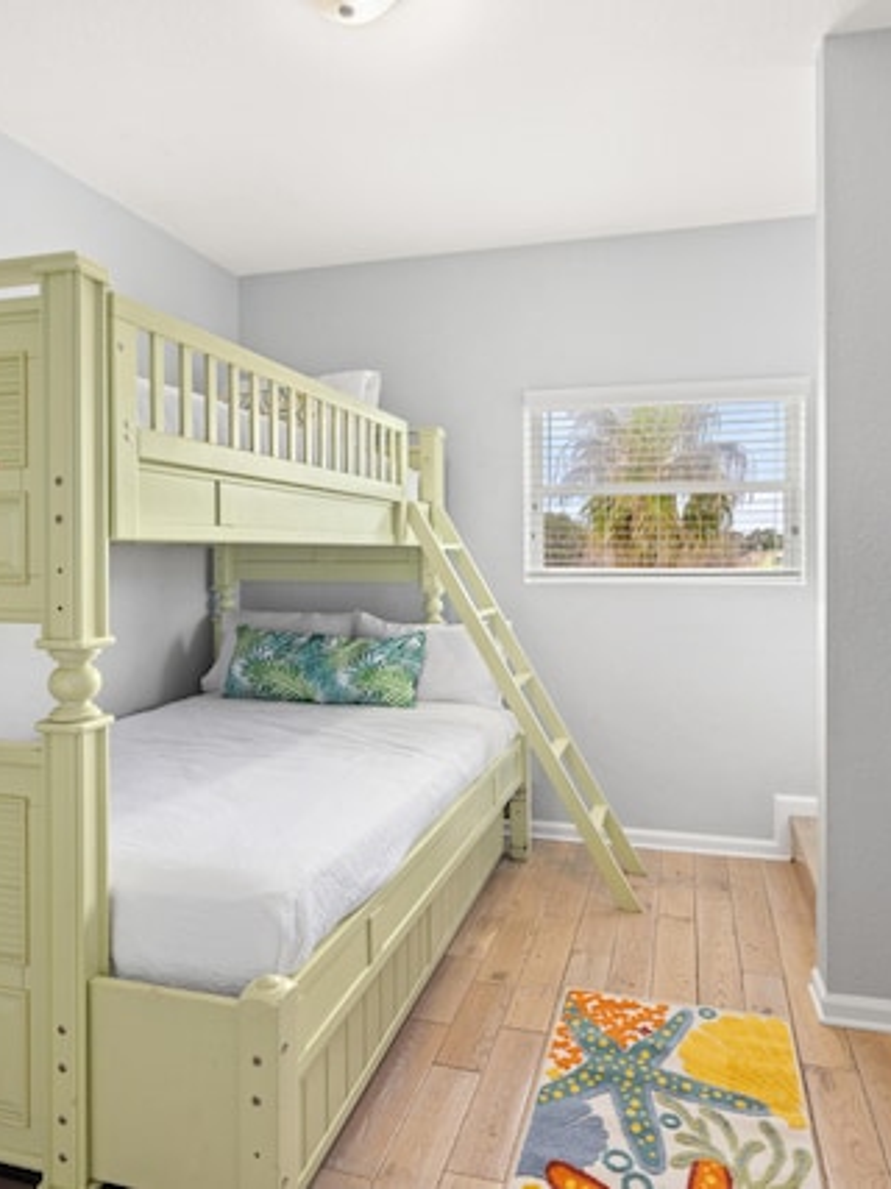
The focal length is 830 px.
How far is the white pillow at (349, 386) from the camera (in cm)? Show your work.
Edges: (317, 377), (380, 406)
Physical size ≈ 29.3 cm
Apparent size = sqrt((380 - 317)^2 + (406 - 377)^2) = 69 px
Depth = focal length * physical size / apparent size = 830 * 29.3 / 69 = 352.4 cm
